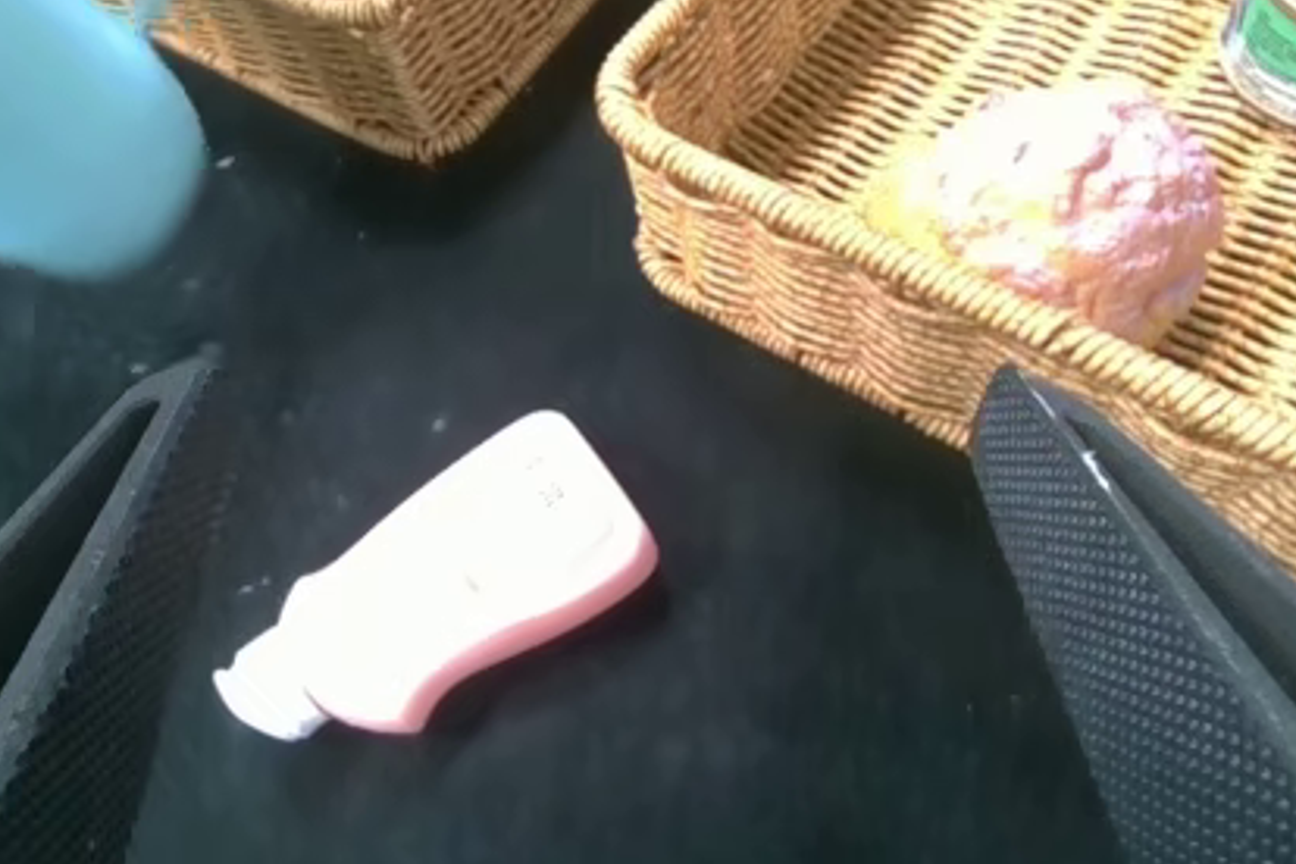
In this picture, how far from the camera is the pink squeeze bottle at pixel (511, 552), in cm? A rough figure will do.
25
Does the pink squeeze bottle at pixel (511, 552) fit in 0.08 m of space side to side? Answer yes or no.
Yes
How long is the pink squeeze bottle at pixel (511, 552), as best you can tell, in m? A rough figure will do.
0.11
